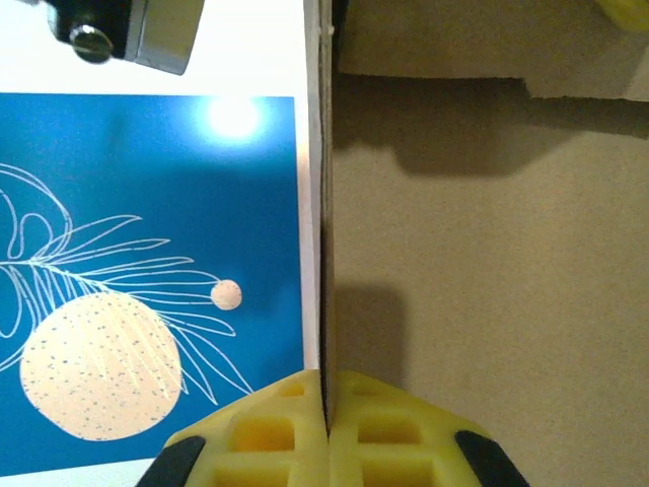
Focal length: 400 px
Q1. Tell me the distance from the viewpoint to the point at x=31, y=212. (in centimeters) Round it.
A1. That's 43 cm.

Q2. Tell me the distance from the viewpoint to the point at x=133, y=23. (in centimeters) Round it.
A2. That's 6 cm.

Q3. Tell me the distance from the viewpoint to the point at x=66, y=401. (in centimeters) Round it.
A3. That's 45 cm.

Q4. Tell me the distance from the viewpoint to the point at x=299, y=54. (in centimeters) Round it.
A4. That's 46 cm.

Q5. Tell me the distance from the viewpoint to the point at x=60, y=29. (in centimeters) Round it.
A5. That's 6 cm.

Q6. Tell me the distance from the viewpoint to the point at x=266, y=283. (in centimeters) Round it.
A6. That's 47 cm.

